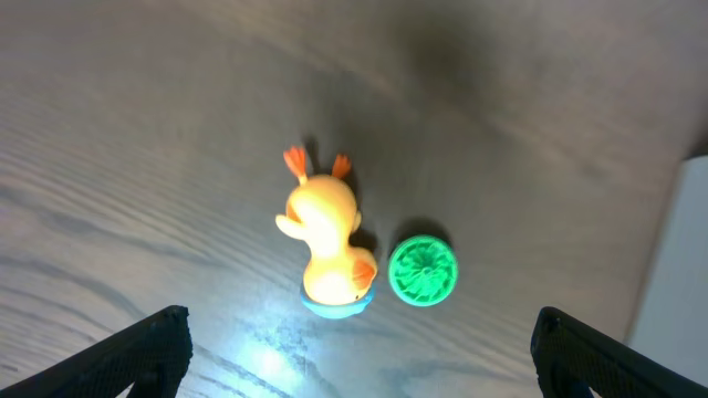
Give the along-axis distance from the fingertip plane to the orange rubber duck. In m, please. Answer: 0.145 metres
need to line the fingers up with the green ball, which way, left or right? Answer: right
By how much, and which way, is the orange rubber duck off to the side of the gripper? In m, please. Answer: left 0.024 metres
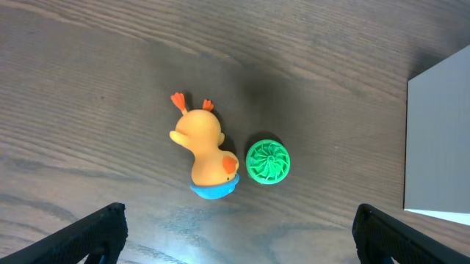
Give the along-axis distance from the fingertip plane to the green ball. In m, please. Answer: 0.159 metres
need to line the fingers up with the orange rubber duck, which way, left or right? Answer: left
By how much, and which way, is the green ball off to the side of the gripper? In m, please. Answer: right 0.036 metres
